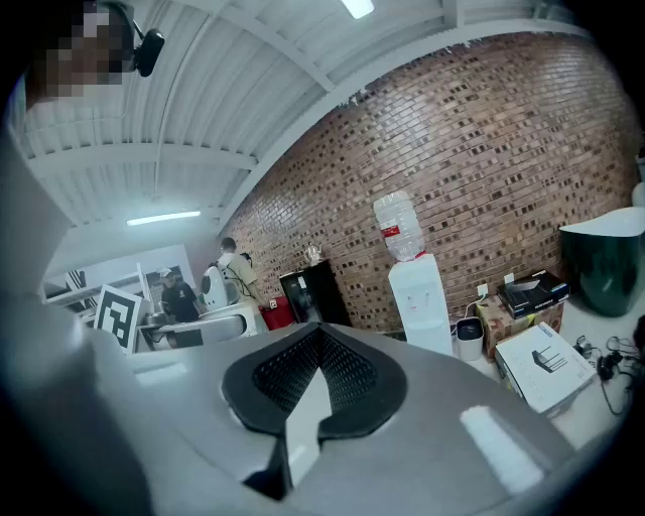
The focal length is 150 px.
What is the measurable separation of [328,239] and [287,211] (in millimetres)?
659

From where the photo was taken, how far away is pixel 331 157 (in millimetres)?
1361

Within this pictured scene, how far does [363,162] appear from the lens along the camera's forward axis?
3.966 feet

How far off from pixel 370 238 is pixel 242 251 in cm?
236.2

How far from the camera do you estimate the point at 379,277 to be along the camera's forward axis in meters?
1.362

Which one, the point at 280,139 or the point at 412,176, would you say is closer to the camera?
the point at 412,176

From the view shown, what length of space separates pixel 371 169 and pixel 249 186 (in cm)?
191.2

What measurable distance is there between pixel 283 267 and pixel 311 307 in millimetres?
918

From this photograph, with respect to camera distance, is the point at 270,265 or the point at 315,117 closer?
the point at 315,117

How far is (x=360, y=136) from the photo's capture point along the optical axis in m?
1.158

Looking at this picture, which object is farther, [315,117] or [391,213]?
[315,117]

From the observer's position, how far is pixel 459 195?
0.861 metres

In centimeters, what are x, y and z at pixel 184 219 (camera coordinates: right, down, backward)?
(-311.1, -81.7, -273.2)

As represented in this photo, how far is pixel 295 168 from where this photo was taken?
1.624 meters

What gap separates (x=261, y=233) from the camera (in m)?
2.218

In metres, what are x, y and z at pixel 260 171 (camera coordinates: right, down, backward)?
(-0.897, -1.215, -1.978)

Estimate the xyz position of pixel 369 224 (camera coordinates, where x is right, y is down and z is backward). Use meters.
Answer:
(0.419, -0.275, -1.309)

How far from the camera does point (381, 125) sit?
3.378 feet

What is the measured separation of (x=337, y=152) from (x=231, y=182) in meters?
2.153

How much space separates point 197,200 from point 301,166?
7.481ft

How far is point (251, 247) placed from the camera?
8.081 ft

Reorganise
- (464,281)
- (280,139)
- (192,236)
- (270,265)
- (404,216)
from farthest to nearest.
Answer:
(192,236) > (270,265) > (280,139) > (464,281) > (404,216)

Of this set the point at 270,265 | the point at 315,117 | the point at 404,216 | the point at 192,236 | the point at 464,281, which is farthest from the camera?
the point at 192,236
